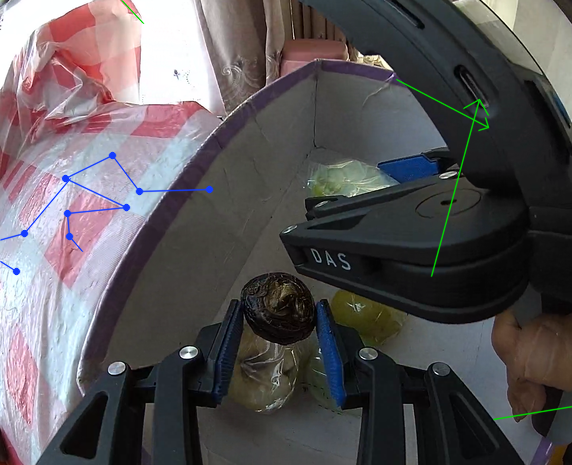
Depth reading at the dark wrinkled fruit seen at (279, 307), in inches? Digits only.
4.3
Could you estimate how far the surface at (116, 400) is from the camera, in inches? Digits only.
1.8
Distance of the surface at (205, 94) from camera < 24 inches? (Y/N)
N.
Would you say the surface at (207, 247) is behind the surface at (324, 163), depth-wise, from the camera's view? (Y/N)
N.
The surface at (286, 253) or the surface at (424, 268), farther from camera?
surface at (286, 253)
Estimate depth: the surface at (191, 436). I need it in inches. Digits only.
1.7
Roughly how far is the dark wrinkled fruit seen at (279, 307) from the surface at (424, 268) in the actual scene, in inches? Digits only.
3.1
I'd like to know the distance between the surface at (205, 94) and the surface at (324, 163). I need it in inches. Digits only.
37.3
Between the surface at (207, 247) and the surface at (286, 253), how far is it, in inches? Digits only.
3.2
